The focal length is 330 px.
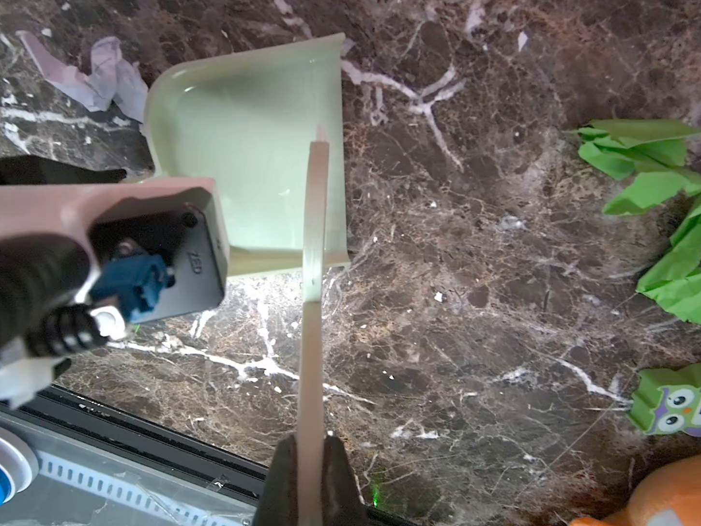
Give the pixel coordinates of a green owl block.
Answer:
(694, 404)

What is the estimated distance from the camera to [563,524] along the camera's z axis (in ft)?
1.189

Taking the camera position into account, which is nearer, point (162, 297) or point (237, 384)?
point (162, 297)

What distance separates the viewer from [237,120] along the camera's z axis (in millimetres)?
199

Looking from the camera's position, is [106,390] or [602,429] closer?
[106,390]

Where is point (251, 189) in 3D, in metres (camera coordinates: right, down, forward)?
(-0.069, -0.047, 0.217)

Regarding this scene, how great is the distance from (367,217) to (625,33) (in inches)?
6.67

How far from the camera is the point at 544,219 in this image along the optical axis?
0.245 m

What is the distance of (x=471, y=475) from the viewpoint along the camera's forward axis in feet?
1.090

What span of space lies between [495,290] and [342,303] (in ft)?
0.377

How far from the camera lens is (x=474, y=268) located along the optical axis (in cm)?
25.6

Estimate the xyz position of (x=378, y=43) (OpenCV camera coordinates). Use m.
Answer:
(0.015, -0.121, 0.200)

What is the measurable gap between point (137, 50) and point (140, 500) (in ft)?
1.335

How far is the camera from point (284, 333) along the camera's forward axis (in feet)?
0.873

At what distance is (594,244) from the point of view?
254mm

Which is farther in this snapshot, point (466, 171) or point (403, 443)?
point (403, 443)

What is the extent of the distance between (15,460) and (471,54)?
508mm

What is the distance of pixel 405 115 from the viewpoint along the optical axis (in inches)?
8.47
